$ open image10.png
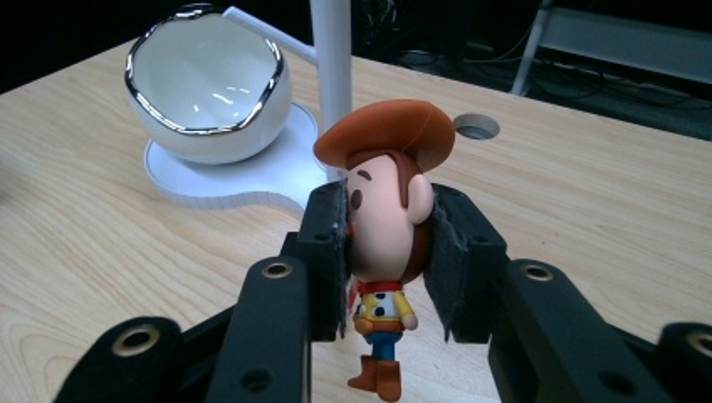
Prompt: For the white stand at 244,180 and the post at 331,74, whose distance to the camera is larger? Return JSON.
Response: {"value": "white stand"}

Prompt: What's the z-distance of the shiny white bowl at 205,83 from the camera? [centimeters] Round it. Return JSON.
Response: {"value_cm": 35}

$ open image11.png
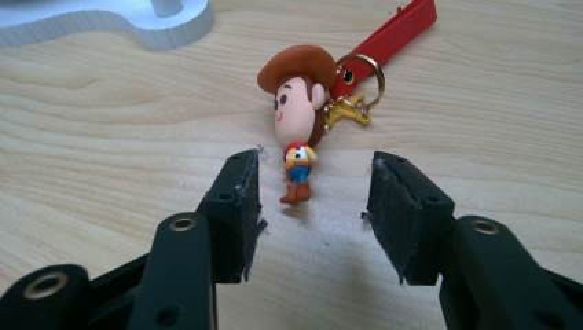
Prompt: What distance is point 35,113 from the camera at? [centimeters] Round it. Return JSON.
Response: {"value_cm": 18}

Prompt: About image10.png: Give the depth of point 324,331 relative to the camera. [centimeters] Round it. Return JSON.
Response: {"value_cm": 8}

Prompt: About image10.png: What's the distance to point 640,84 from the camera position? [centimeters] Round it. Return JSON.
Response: {"value_cm": 163}

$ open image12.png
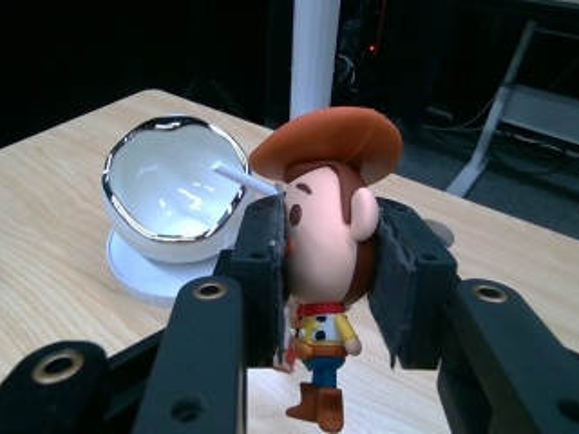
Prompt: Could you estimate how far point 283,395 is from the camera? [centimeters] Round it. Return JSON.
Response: {"value_cm": 29}

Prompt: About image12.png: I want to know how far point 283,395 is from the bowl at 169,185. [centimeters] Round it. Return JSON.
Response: {"value_cm": 23}

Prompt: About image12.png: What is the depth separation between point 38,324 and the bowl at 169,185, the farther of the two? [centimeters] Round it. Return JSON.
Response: {"value_cm": 6}

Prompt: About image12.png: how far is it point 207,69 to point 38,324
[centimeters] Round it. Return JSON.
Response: {"value_cm": 136}

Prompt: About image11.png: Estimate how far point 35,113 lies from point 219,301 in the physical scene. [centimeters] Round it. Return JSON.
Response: {"value_cm": 17}

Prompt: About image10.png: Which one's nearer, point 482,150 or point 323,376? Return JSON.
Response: {"value": "point 323,376"}

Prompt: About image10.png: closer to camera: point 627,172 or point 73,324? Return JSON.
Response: {"value": "point 73,324"}

